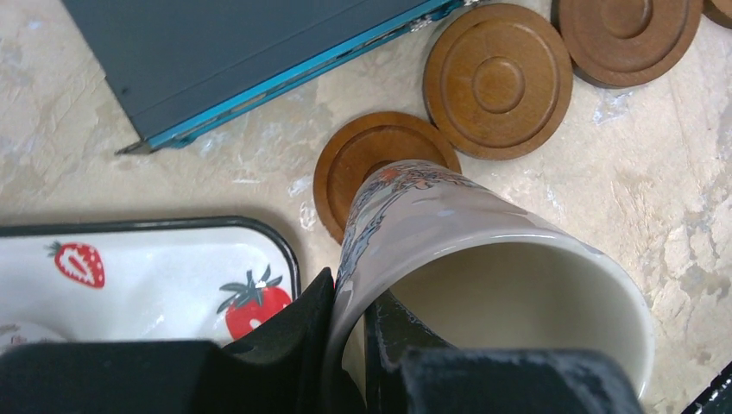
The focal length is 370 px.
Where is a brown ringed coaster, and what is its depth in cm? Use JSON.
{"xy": [499, 64], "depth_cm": 26.7}
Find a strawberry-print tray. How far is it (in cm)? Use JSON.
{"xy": [173, 279], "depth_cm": 27.3}
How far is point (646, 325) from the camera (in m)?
0.097
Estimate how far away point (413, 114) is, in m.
0.273
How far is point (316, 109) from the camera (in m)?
0.267
